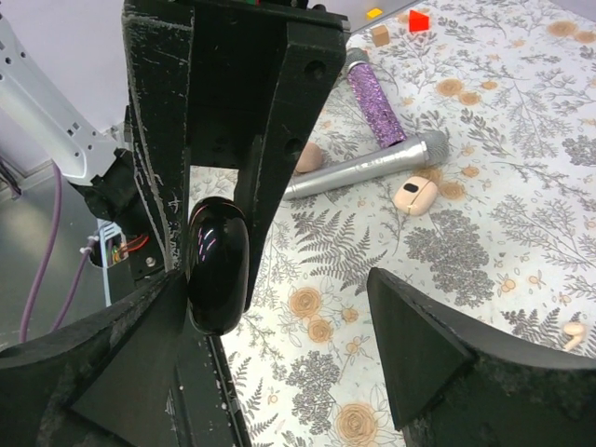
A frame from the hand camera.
(1) Depth-wise, how much farther is pixel column 306, row 135 than pixel column 458, row 342 in inches?
Solution: 3.1
(2) Find the distance between pixel column 428, row 20 and the camera. Measure in inches.
Solution: 29.1
(3) For this image, determine the depth of pixel column 558, row 60. Measure in inches.
Solution: 24.2
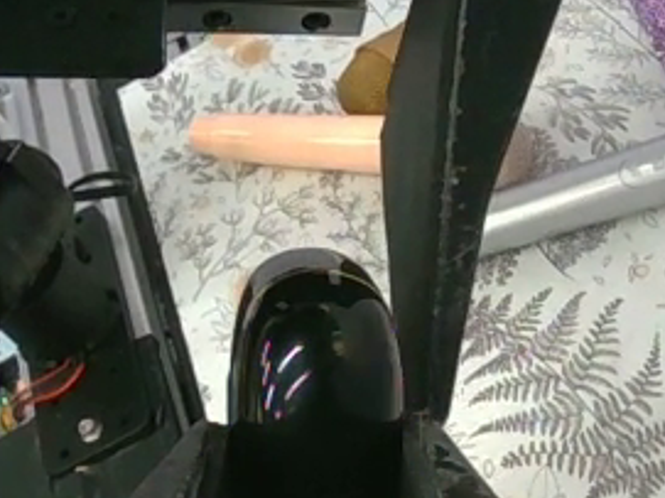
(4) Depth-wise, how much farther is pixel column 533, row 383 than pixel column 6, row 52 in inches?
Solution: 12.7
(5) Find the distance between pixel column 114, row 263 and the camera. Measure in inches.
Solution: 26.7
(6) For this image, determine the depth of pixel column 619, row 258. Measure in inches.
Solution: 21.6
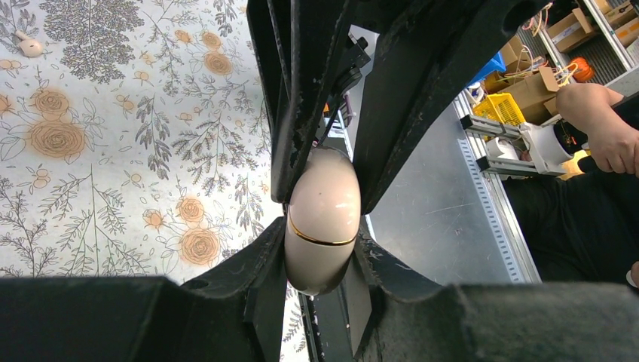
(7) Find the distance between pixel column 528, row 91 and the camera. Measure in inches.
Solution: 111.6
(8) For this image, determine the depth of pixel column 364, row 117. Measure in inches.
Solution: 4.9
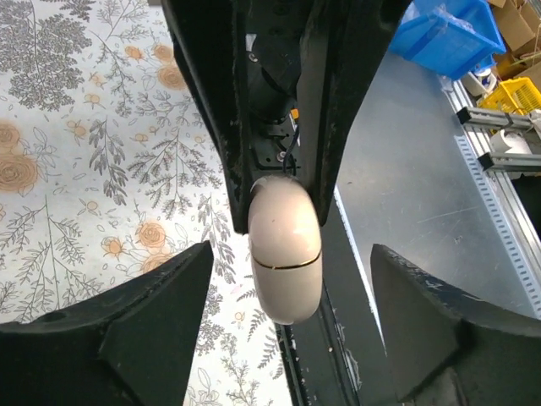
(9) Find the distance between pixel column 239, row 64 and the camera. Measure in inches.
Solution: 3.8
(10) For this image, determine the depth of pixel column 244, row 164. Measure in inches.
Solution: 4.5
